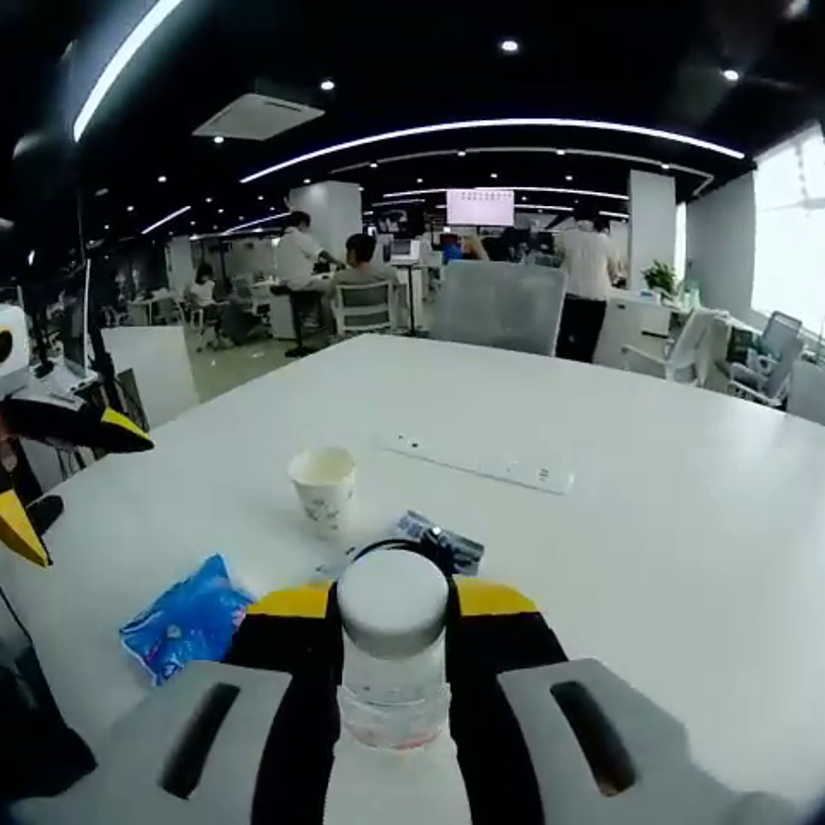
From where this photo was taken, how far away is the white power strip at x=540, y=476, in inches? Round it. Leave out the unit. 19
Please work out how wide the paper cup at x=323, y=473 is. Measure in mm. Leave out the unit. 57
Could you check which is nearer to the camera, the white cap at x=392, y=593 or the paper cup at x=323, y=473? white cap
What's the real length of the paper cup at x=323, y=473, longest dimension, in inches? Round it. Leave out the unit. 4
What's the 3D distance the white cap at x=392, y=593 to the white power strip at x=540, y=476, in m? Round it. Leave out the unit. 0.43
